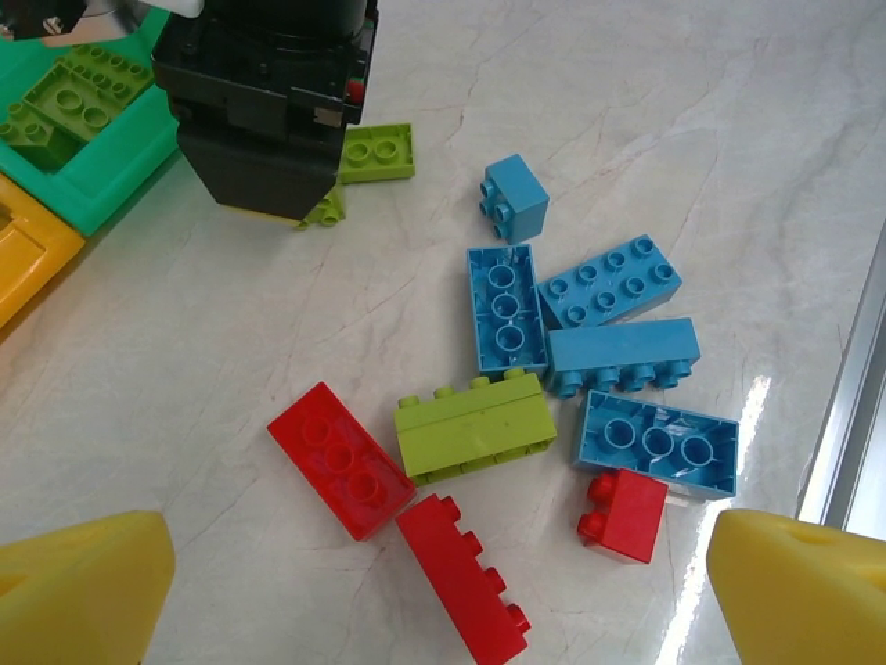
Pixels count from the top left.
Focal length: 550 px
(1) If a spotlight sweeping sideways lit the red lego seen at (342, 463) first and then the blue lego seen at (508, 331), which way was it moving, right or left?
Solution: Right
(2) If the photo is rotated 90 degrees clockwise, which ends up farther left: the red lego seen at (342, 463) or the blue brick seen at (515, 197)?
Solution: The red lego
(3) Moving a pointer rightward across the image, is the red lego seen at (342, 463) reached after the blue lego seen at (508, 331)?
Solution: No
